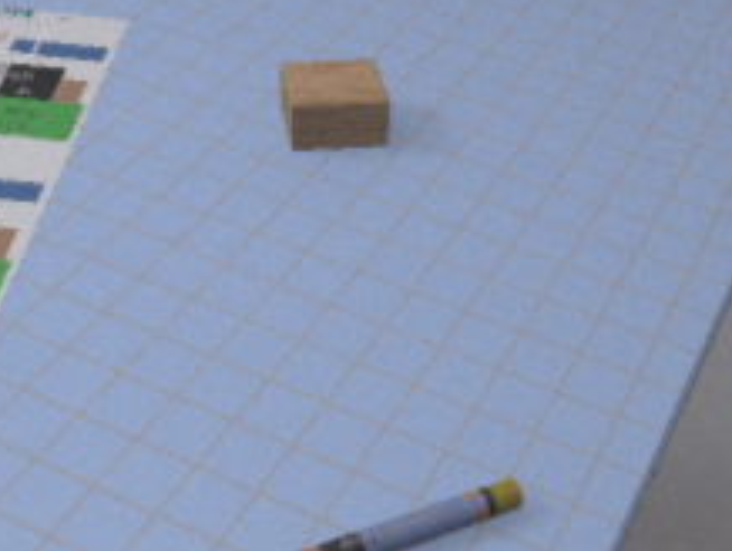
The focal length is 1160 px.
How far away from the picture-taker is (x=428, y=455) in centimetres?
38.6

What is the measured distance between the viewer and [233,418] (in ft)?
1.293

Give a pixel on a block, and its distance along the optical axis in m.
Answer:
[334,105], 0.507 m

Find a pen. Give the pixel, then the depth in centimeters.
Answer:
(377, 542), 34.5 centimeters

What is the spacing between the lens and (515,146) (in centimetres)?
53.2

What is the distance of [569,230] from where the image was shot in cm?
48.7
